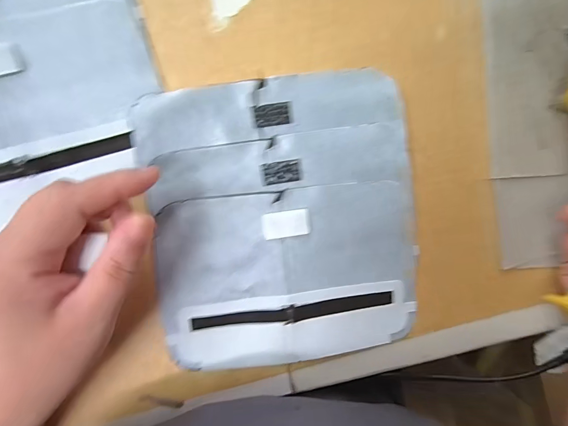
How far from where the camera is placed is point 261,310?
25.4cm

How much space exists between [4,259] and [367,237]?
221 millimetres

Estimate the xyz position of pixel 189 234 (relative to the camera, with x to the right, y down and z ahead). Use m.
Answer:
(-0.069, 0.016, 0.242)

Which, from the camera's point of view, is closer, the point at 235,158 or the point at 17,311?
the point at 17,311

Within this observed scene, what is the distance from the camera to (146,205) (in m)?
0.235

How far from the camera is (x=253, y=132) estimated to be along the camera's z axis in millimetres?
248

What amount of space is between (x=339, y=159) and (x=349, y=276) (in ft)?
0.297

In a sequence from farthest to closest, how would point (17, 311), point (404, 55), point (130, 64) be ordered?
point (404, 55) → point (130, 64) → point (17, 311)

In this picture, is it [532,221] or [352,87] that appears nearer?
[352,87]

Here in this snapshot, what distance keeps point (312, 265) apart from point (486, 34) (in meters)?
0.223

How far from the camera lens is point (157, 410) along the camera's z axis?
257 millimetres

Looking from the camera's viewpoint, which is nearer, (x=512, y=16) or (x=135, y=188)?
(x=135, y=188)

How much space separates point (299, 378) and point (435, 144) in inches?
8.50

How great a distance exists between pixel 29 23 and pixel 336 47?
21.0cm

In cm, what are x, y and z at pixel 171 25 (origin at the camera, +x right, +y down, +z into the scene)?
(-8.0, -13.2, 23.5)

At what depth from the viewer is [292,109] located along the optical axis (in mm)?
251

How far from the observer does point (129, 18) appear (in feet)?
0.751

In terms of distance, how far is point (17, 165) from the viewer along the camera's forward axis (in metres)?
0.223

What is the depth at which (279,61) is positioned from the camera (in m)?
0.248

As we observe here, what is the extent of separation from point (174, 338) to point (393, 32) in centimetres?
28.6

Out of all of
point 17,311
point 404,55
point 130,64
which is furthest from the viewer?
point 404,55

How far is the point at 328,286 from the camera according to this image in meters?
0.257

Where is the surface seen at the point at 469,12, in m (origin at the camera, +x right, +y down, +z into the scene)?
(0.142, -0.154, 0.262)
